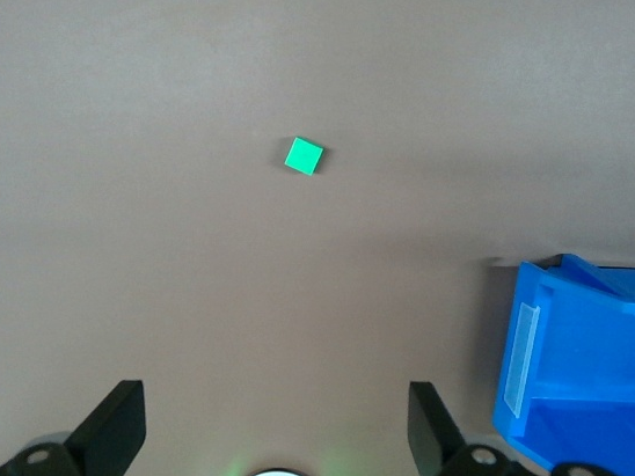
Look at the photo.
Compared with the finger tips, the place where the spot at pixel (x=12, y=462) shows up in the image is lower.
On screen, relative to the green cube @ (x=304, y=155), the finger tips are lower.
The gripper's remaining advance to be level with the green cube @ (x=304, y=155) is 400 millimetres.
